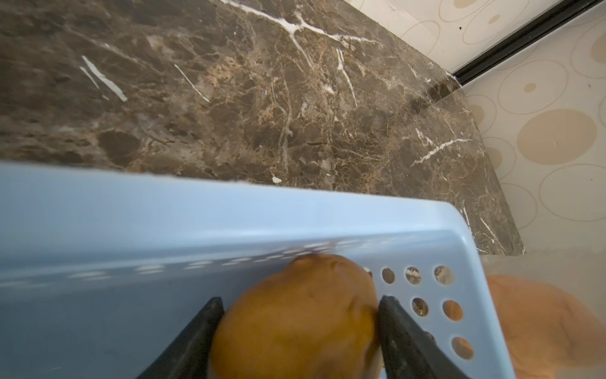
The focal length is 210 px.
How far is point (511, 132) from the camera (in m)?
0.490
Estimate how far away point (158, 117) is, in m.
0.117
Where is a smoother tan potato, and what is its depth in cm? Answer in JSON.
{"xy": [297, 328], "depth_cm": 6.6}
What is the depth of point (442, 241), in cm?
10.4
